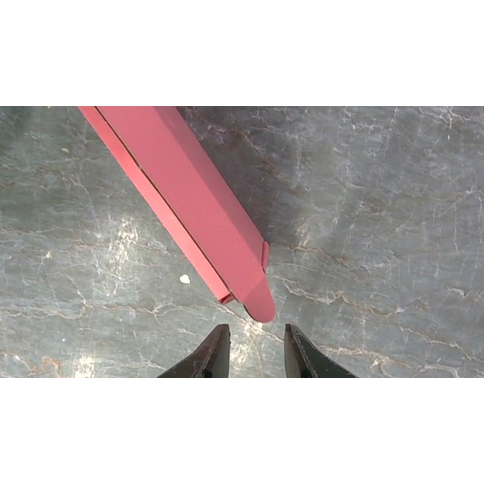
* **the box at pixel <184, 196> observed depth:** 0.136 m
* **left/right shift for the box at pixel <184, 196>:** left 0.028 m
